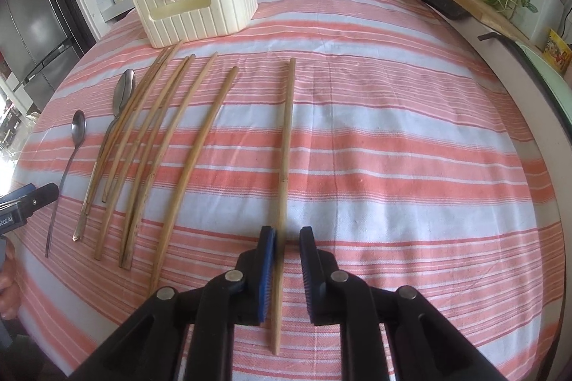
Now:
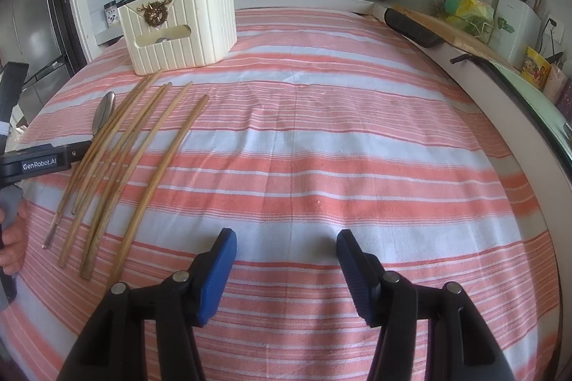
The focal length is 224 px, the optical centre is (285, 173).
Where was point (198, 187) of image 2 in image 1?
[240, 166]
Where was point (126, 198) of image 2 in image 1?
[161, 181]
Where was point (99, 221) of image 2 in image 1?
[135, 207]
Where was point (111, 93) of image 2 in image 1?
[129, 70]
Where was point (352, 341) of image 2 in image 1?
hidden
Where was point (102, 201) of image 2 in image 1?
[135, 186]
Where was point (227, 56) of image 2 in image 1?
[251, 24]
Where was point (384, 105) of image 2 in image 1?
[416, 80]
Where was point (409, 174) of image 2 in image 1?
[442, 154]
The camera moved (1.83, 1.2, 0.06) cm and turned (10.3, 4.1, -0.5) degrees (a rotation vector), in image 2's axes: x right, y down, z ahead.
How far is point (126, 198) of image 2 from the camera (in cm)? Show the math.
Same point in image 1: (161, 181)
Lens distortion: too large to triangulate
Depth ≈ 13.9 cm
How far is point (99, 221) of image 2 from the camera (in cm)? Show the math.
Same point in image 1: (135, 207)
Lens distortion: too large to triangulate
Depth ≈ 12.5 cm
